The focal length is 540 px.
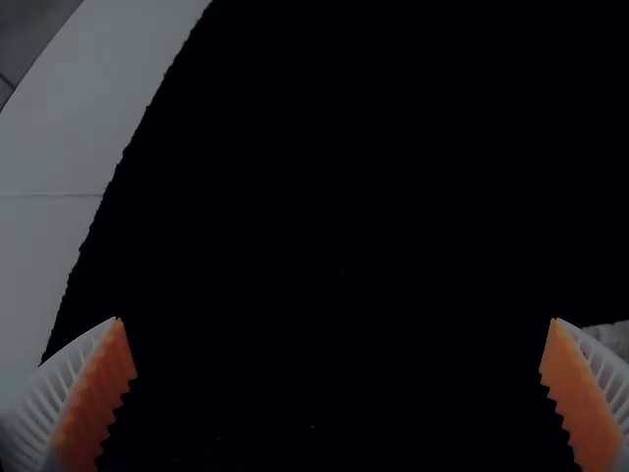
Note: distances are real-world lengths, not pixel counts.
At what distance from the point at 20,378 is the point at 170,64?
27.1cm

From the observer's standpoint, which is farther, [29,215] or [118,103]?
[118,103]

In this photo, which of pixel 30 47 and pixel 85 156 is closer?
pixel 85 156

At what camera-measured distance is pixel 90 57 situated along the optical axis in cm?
42.7

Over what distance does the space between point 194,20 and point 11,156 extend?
204 mm

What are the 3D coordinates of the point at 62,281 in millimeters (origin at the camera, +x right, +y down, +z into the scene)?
(-176, 23, 297)

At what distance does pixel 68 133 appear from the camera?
0.370 m

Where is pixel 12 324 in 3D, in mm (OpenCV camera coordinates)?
(-208, 50, 277)

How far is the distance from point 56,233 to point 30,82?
222 millimetres

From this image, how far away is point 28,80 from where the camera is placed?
0.429 metres

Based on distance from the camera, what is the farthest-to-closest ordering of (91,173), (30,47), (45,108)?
(30,47) > (45,108) > (91,173)

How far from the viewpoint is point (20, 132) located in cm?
38.2

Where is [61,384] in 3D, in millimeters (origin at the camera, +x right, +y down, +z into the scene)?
(-60, 29, 96)

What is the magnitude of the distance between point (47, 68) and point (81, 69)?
2.25 inches

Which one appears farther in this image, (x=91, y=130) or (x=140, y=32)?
(x=140, y=32)

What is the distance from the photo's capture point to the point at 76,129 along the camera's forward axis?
0.370m

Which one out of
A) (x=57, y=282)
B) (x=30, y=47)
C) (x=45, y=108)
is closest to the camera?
(x=57, y=282)

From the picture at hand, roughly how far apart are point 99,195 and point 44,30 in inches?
91.99

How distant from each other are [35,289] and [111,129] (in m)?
0.137

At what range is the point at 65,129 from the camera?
1.222ft

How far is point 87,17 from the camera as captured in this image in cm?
48.1

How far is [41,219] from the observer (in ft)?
1.063

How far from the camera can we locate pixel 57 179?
343 millimetres
